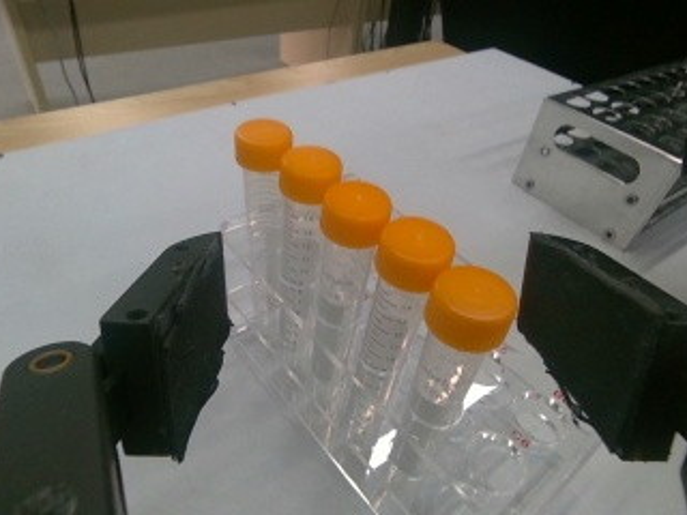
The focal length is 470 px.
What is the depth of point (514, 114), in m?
0.483
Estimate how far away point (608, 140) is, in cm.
31.1
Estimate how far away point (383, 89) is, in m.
0.506
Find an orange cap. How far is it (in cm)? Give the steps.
Location: (469, 310)
Edges: (433, 292), (510, 325)
Size in the image = √((510 − 433)² + (325 − 292)²) = 84 px
Physical size ≈ 1.9 cm
Depth = focal length × physical size / size in the image = 470 × 1.9 / 84 = 10.6 cm
